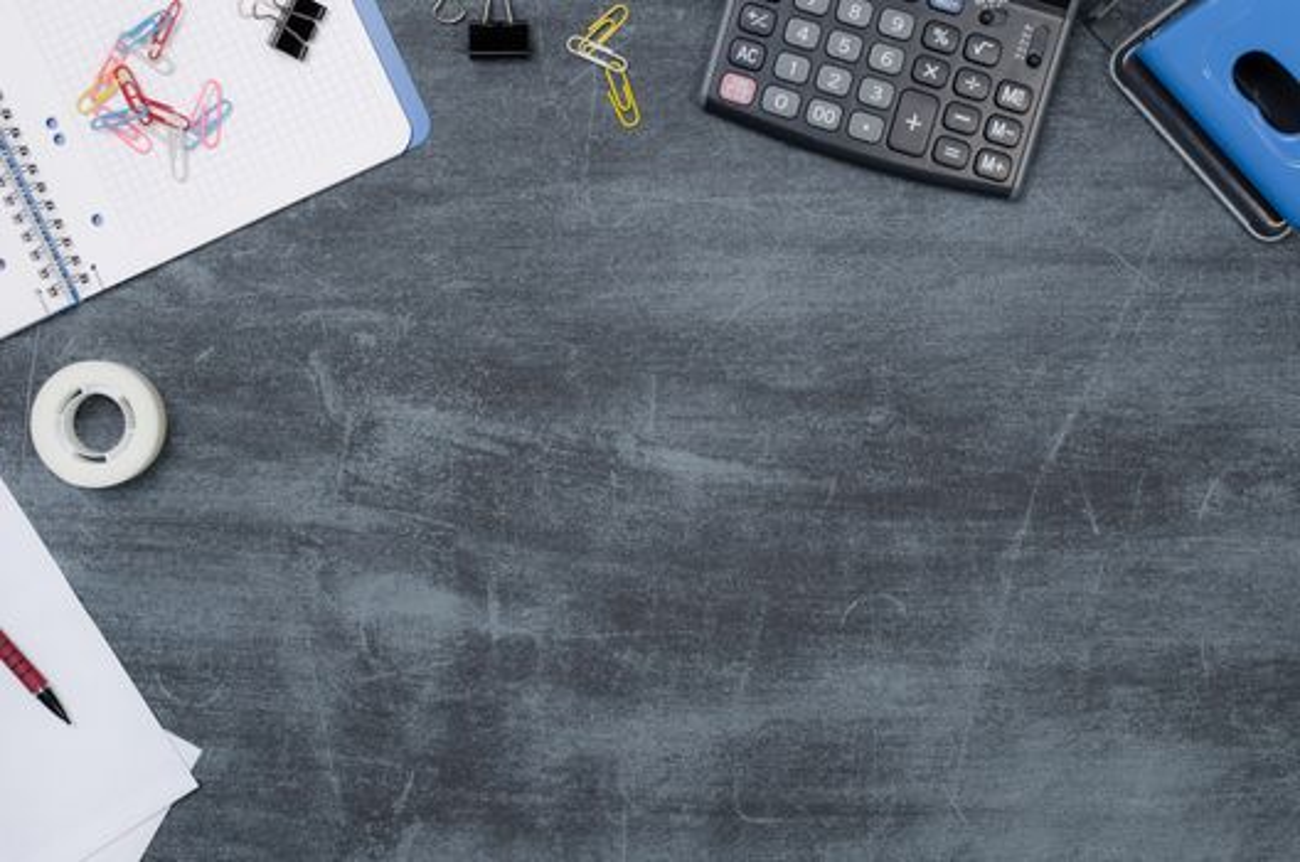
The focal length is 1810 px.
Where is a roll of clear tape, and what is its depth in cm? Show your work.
Position in the image: (72, 444)
Edges: (33, 427), (166, 422)
Apparent size = √((166 − 33)² + (427 − 422)²) = 133 px
True size ≈ 5.5 cm
Distance from the camera = focal length × true size ÷ apparent size = 1810 × 5.5 ÷ 133 = 74.8 cm
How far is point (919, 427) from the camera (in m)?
0.76
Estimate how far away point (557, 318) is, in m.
0.76
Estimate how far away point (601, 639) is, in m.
0.77
